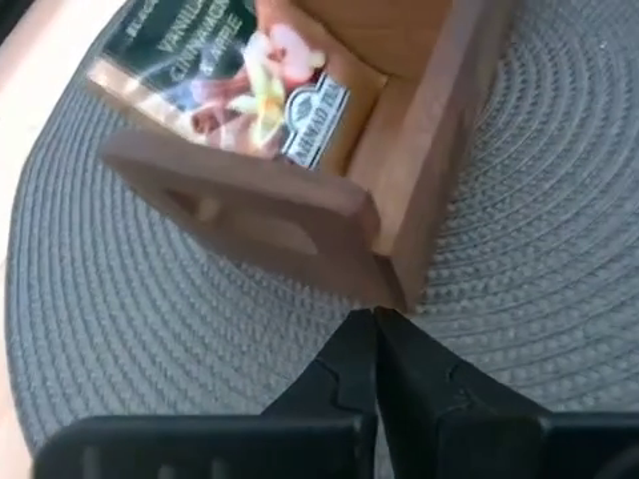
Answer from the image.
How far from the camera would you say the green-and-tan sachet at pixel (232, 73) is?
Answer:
Roughly 126 mm
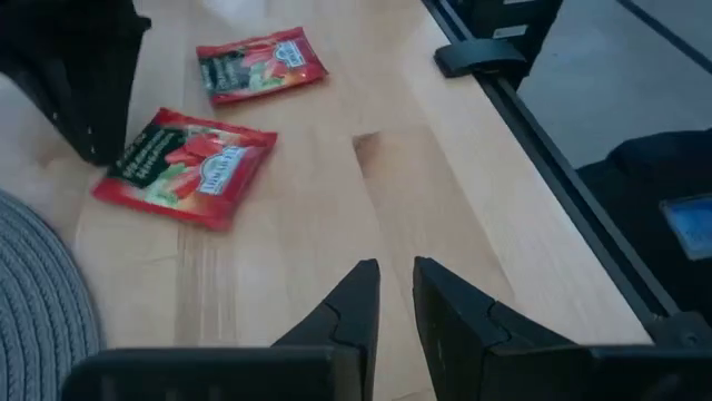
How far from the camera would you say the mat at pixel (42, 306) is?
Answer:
Roughly 147 mm
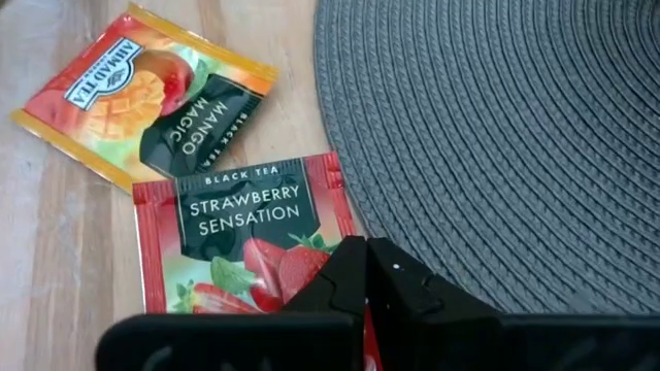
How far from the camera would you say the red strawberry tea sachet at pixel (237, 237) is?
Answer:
Roughly 103 mm
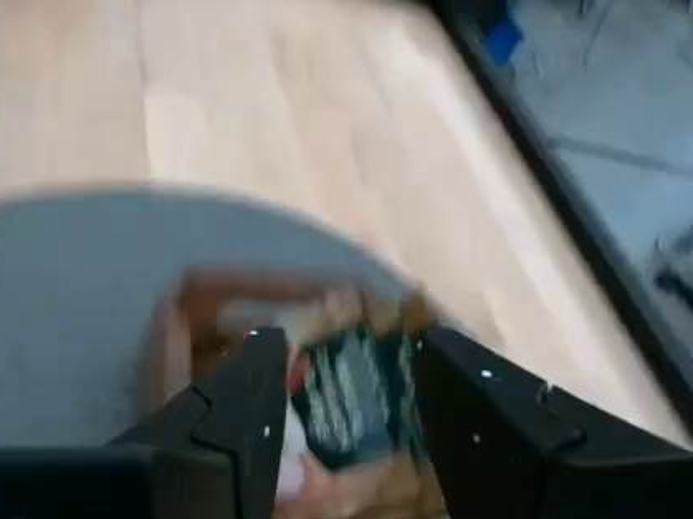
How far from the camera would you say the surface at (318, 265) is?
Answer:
Roughly 279 mm
